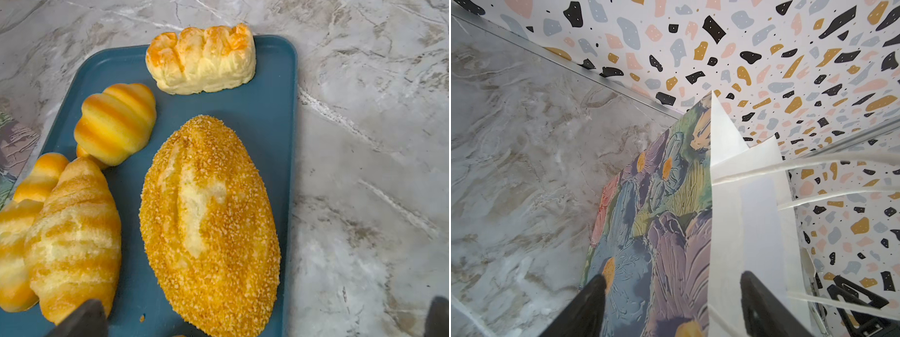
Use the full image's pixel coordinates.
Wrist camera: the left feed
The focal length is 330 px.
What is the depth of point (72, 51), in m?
0.439
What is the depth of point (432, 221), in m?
0.253
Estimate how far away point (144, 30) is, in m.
0.431
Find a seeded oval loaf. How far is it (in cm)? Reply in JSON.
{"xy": [209, 227], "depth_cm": 22.4}
